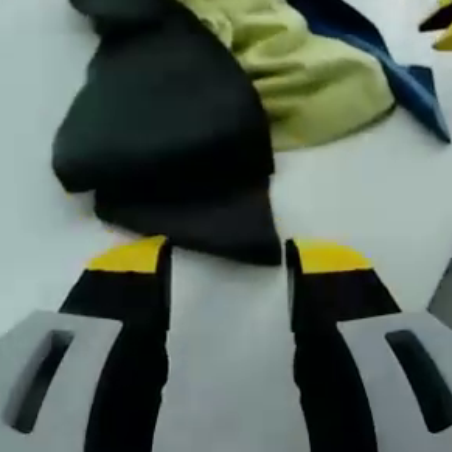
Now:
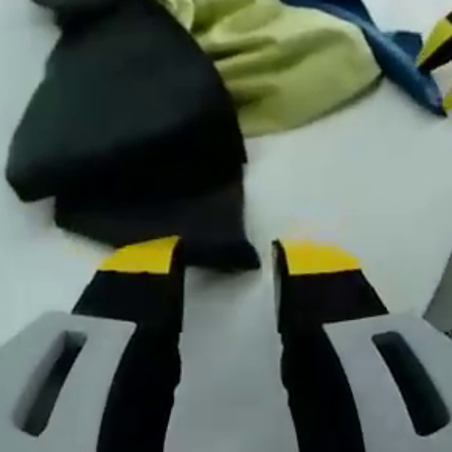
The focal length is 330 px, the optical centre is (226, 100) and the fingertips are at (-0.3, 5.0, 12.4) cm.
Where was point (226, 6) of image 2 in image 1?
[260, 32]
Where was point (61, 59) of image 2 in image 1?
[101, 67]
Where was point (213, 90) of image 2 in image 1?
[250, 107]
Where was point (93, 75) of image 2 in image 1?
[140, 83]
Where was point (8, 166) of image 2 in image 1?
[53, 161]
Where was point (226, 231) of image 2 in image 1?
[251, 232]
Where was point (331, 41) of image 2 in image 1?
[351, 70]
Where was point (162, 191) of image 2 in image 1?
[198, 193]
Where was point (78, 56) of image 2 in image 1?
[116, 65]
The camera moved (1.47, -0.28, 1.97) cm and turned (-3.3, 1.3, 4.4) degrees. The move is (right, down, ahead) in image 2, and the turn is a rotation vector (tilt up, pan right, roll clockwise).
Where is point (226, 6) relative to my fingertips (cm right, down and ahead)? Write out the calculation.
In image 1: (260, 32)
Lens distortion: small
With the camera's turn undone = (260, 32) rotated by (3.3, -1.3, -4.4) degrees = (247, 10)
Disparity in x = 247 - 226 = 21 px
Pixels from centre = 247 - 226 = 21 px
Depth = (focal length × move right - pixels from centre × move ahead) / disparity = (330 × 1.47 - 21 × 1.97) / 21 = (485.1 - 41.37) / 21 = 443.73 / 21 = 21.1 cm
Right of the camera = (x - centre x) × depth / focal length = (226 - 226) × 21.1 / 330 = 0.0 cm
Down from the camera = (y - centre y) × depth / focal length = (6 - 100) × 21.1 / 330 = -6.0 cm
From the fingertips = (right, down, depth) - fingertips = (0.0, -6.0, 21.1) - (-0.3, 5.0, 12.4) = (0.3, -11.0, 8.7) cm
Would closing now pinch that exact spot? no
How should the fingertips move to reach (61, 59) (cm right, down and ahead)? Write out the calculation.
In image 1: (101, 67)
Lens distortion: too large to triangulate
Depth by eye ≈ 19.3 cm
Right of the camera ≈ -10.7 cm
Down from the camera ≈ -2.6 cm
From the fingertips = (right, down, depth) - fingertips = (-10.7, -2.6, 19.3) - (-0.3, 5.0, 12.4) = (-10.4, -7.6, 6.9) cm
Would closing now pinch that exact spot? no
